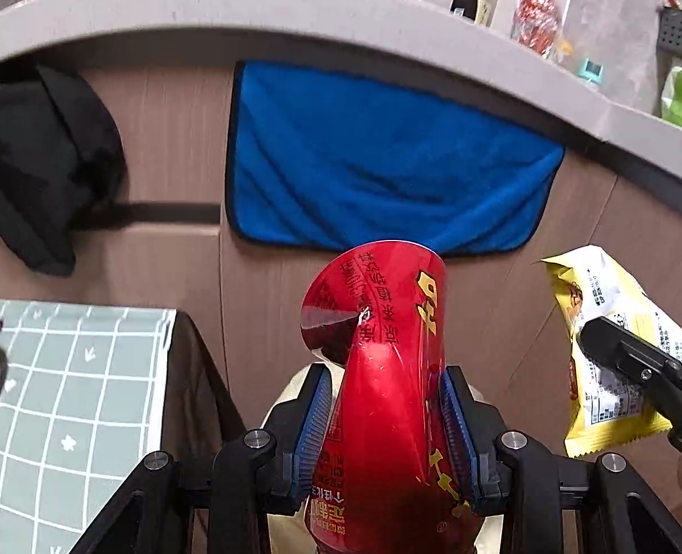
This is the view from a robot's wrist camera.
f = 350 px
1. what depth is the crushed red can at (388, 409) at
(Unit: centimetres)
The camera is 9.0 centimetres from the crushed red can at (388, 409).
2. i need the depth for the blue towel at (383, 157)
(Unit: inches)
11.7 inches or so.
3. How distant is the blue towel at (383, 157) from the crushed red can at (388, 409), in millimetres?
It's about 254 millimetres.
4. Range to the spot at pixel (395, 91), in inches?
Roughly 10.5 inches.
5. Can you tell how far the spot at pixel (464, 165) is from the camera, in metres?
Roughly 0.315 metres from the viewpoint.
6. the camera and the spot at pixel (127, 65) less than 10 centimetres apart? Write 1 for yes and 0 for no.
0
